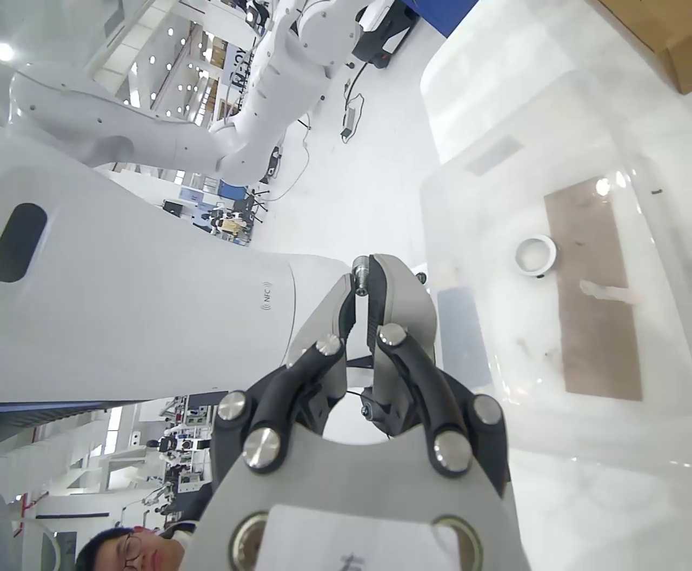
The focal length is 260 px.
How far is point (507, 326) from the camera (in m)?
0.311
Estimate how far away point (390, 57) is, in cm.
219.3
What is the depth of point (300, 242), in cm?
309.1
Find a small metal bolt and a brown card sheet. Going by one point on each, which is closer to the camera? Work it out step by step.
Small metal bolt: pixel (360, 268), depth: about 12.8 cm
Brown card sheet: pixel (592, 336), depth: about 24.1 cm
Depths: 12.8 < 24.1
Answer: small metal bolt
